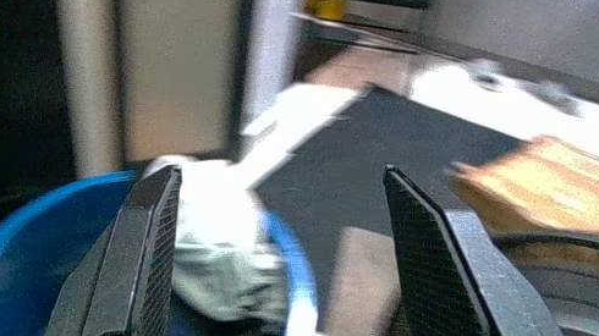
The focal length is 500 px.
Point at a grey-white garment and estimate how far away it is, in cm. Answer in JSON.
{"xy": [229, 269], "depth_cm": 46.7}
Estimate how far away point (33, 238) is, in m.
0.501
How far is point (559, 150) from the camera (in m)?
1.213
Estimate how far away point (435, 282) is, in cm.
8.1
